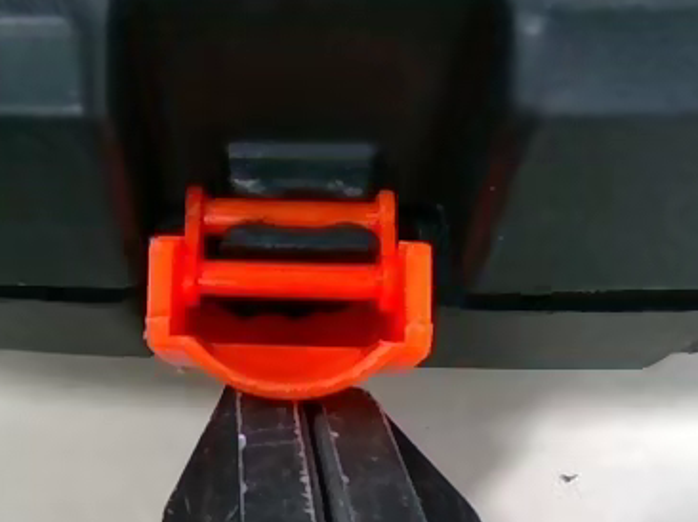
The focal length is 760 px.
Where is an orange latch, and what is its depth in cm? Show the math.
Pixel: (357, 321)
Edge pixels: (147, 291), (431, 297)
Size in the image = sqrt((431 - 147)^2 + (297 - 291)^2) = 284 px
Real size: about 2.7 cm
Depth = focal length * real size / size in the image = 760 * 2.7 / 284 = 7.2 cm
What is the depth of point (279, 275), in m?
0.072
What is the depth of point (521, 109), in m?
0.059
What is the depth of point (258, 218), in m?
0.073
